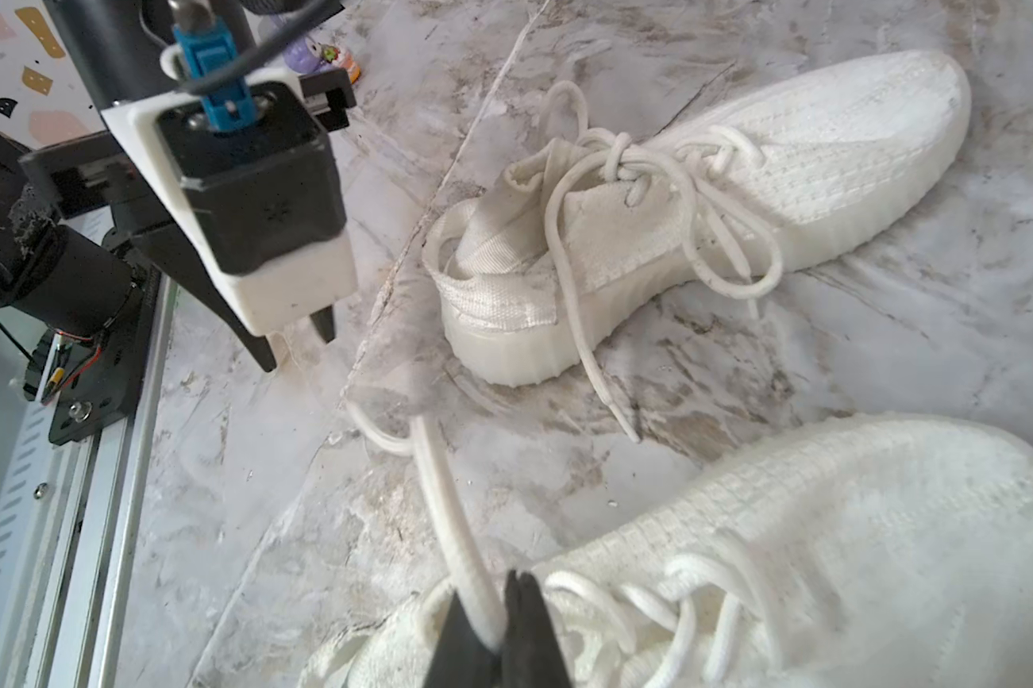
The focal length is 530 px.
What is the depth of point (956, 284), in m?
0.207
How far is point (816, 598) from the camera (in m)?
0.147
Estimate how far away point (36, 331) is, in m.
0.460
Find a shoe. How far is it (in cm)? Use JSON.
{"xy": [799, 168], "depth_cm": 21.4}
